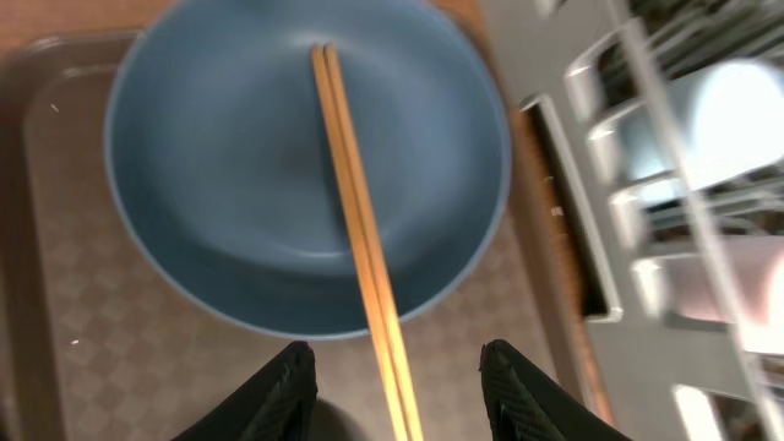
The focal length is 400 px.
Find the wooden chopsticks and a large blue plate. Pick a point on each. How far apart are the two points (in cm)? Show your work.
Wooden chopsticks: pixel (355, 210), depth ≈ 20.9 cm
Large blue plate: pixel (221, 184), depth ≈ 23.1 cm
Difference in the image plane ≈ 8.2 cm
Depth difference = 23.1 - 20.9 = 2.2 cm
Straight-line distance = √(difference in the image plane² + depth difference²) = √(8.2² + 2.2²) = 8.5 cm
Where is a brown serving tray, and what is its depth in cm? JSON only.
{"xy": [61, 355], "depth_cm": 20.2}
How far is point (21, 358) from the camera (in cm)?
19.3
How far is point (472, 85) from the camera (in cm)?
23.3
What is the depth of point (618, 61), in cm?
21.0
